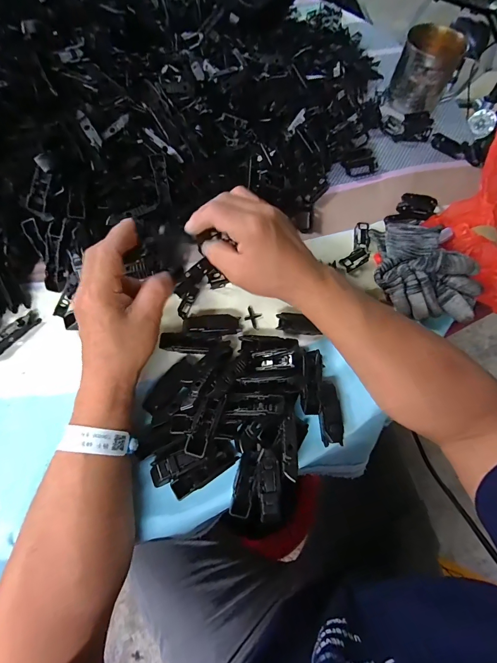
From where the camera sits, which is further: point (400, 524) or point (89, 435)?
point (400, 524)

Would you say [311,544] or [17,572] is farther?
[311,544]

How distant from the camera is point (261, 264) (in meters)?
0.310

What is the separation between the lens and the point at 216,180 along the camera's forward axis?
0.445 meters

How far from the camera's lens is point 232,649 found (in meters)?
0.474

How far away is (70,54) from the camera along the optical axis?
0.408 metres

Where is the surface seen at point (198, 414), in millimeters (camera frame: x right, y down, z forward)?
(-47, 79, 312)

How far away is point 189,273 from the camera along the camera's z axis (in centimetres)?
40.4

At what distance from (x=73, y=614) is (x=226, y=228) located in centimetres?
32.3

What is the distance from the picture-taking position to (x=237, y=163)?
444 mm

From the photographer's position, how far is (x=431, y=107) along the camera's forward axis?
1.836 feet

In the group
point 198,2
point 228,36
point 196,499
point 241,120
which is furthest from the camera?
point 198,2

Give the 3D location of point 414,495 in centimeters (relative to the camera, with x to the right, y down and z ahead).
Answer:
(28.7, 28.3, 56.7)

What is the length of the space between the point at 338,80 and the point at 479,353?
3.656ft

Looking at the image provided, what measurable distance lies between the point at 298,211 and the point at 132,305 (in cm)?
28.0

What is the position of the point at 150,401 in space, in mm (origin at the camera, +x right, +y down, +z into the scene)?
(-103, 73, 345)

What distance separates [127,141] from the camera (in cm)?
41.1

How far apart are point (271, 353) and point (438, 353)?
0.524 feet

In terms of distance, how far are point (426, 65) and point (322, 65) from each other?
6.63 inches

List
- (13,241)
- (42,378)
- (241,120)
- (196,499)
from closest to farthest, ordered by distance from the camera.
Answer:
1. (196,499)
2. (42,378)
3. (13,241)
4. (241,120)

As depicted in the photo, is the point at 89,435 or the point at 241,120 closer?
the point at 89,435

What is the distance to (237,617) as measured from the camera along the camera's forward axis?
49.6cm

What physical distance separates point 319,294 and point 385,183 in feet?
0.953
